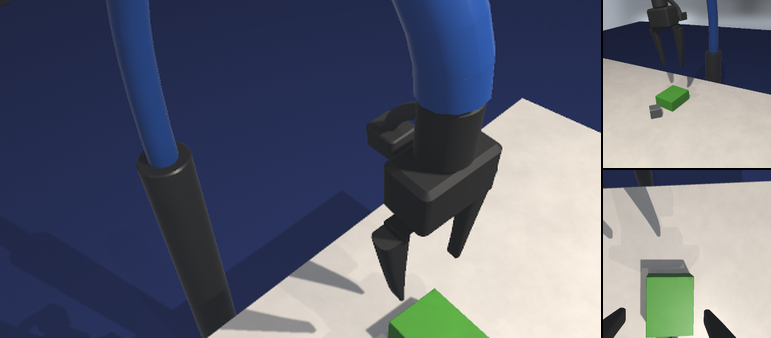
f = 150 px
Query: Tell me which of point <763, 200> and the box at <669, 305> is more distant from the lens.
Result: Point <763, 200>.
Query: If you measured from the camera, would point <616, 335> or point <768, 270> be closer?
Result: Point <616, 335>.
Query: depth of point <635, 317>
Result: 24.7 cm.
